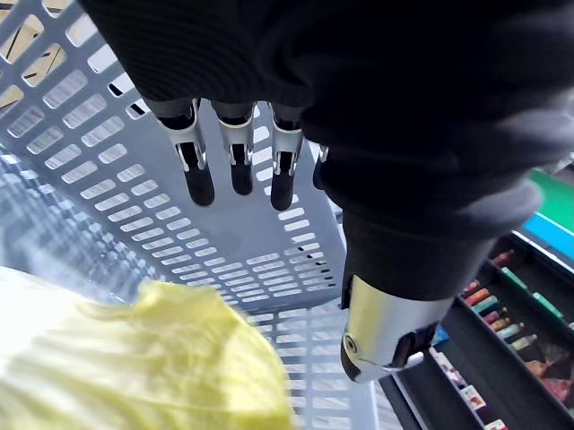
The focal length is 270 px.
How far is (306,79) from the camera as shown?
0.224 ft

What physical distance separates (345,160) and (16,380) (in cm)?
20.8

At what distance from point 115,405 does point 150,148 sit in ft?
0.59

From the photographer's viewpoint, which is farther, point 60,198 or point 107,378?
point 60,198

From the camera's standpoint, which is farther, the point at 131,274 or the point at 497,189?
the point at 131,274

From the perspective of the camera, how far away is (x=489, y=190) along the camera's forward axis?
0.221ft

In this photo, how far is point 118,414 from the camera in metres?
0.16

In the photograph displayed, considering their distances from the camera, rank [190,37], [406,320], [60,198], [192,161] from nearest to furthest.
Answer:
[190,37] < [406,320] < [192,161] < [60,198]

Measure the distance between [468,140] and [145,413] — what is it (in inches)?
8.45

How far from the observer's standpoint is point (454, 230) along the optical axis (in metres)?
0.07

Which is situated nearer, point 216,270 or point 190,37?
point 190,37

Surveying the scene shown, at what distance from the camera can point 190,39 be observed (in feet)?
0.24

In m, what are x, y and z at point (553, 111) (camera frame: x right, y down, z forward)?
(0.058, -0.025, 0.060)

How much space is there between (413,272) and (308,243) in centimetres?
18.9

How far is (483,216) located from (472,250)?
0.02 meters

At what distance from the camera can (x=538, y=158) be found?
0.211 ft

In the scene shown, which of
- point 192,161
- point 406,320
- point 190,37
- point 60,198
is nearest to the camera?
point 190,37

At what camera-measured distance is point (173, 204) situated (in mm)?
262

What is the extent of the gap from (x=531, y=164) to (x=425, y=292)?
5.4 cm

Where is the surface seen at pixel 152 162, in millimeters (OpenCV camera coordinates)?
(-121, -52, 231)

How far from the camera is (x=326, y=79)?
6.3cm

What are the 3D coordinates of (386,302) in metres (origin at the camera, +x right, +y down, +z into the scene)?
(0.037, 0.031, 0.109)

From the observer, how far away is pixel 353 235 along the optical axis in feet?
0.32
